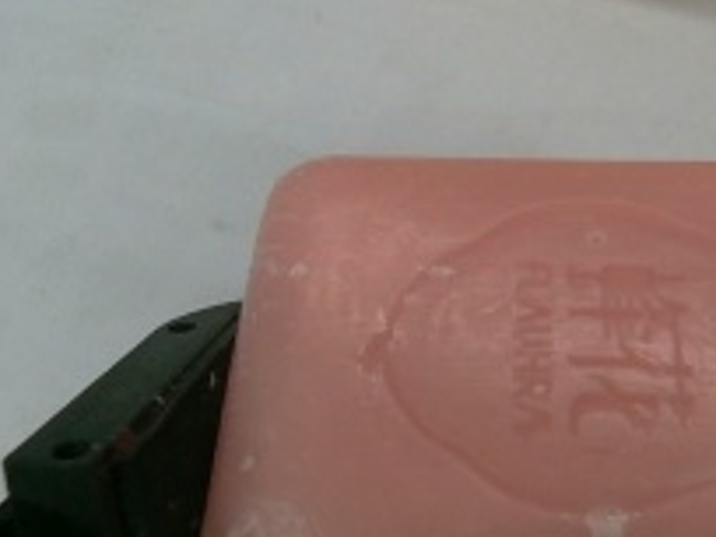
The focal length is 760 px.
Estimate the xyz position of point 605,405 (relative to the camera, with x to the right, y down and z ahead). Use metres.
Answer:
(0.023, 0.013, 0.067)

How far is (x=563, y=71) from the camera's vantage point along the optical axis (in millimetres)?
126

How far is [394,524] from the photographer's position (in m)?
0.066

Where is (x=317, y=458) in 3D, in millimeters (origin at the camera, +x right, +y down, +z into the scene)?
(-3, 17, 70)

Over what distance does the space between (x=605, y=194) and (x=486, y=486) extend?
0.111ft

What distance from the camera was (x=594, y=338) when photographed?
70mm

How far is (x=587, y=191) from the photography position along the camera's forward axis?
7.9cm

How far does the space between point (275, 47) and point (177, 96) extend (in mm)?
19

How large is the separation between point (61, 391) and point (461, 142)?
0.225 ft

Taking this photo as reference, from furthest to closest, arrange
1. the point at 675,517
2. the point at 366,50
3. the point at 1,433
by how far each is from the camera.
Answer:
the point at 366,50 > the point at 1,433 > the point at 675,517

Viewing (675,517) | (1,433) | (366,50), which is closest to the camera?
(675,517)

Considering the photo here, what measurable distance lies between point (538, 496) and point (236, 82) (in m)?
0.095

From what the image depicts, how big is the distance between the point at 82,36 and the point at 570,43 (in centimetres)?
8.5

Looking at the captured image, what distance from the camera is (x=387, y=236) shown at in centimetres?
8.0

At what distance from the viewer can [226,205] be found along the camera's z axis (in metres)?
0.124

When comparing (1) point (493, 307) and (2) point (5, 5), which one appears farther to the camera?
(2) point (5, 5)

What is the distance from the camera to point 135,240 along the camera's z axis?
0.124 meters

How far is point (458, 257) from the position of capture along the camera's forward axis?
0.077m

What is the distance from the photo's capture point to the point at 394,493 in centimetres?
6.7

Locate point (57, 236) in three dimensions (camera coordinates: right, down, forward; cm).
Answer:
(-4.4, -0.4, 12.7)

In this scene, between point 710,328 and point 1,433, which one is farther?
point 1,433

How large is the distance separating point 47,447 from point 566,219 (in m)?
0.052

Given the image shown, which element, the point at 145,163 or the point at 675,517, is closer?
the point at 675,517
